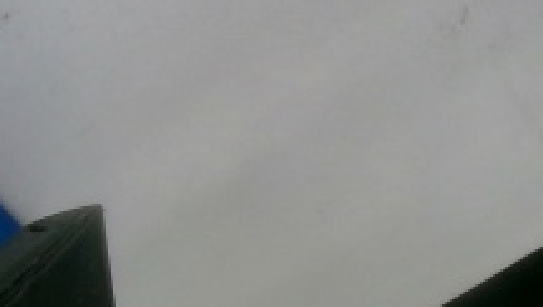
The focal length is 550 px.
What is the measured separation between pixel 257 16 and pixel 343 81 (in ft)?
0.15

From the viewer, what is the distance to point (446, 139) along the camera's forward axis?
242 mm

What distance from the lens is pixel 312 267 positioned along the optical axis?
10.14 inches

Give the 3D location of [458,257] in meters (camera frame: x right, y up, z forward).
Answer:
(0.091, -0.051, 0.257)

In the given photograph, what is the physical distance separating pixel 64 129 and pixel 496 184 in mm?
195

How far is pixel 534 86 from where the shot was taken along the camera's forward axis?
0.24 m

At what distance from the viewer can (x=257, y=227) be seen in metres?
0.25

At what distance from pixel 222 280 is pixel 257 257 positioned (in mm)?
21

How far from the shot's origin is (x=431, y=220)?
0.25 m

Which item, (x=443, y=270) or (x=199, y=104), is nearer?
(x=199, y=104)

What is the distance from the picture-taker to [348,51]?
23.1cm

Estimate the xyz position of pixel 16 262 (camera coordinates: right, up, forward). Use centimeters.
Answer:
(-3.7, -1.6, 7.8)

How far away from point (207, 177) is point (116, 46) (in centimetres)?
6.6

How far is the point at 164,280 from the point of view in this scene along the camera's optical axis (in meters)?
0.26

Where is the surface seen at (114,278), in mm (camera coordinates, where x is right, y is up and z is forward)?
(-74, -59, 257)

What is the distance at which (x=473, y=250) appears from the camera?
25.6 cm

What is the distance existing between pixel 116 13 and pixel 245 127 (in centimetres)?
6.9

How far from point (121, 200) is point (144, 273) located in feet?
0.12

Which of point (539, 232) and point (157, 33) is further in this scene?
point (539, 232)

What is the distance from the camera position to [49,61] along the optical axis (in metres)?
0.23

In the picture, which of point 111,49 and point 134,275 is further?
point 134,275
